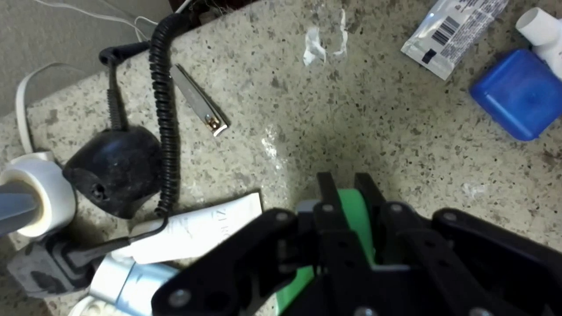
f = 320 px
Q: How far does the camera sit from pixel 310,210?
(A) 5.4 in
(B) 17.5 in
(C) 3.0 in
(D) 9.7 in
A: (A)
Q: distance from camera to pixel 429,121?
(A) 5.4 in
(B) 14.6 in
(C) 8.9 in
A: (C)
Q: What depth would a depth sensor at the camera report for the nail clipper at pixel 198,98?
(A) 31.1 in
(B) 57.8 in
(C) 16.7 in
(D) 9.0 in
A: (D)
Q: Find the depth of pixel 296,174.
(A) 2.0 in
(B) 9.5 in
(C) 3.3 in
(D) 5.6 in
A: (B)
Q: Between pixel 332,145 and the nail clipper at pixel 198,98, what's the distance?
(A) 8.8 in
(B) 41.9 in
(C) 4.0 in
(D) 19.2 in
A: (C)
Q: Tell me the distance from the viewpoint to pixel 247,164.
(A) 9.5 in
(B) 18.9 in
A: (A)
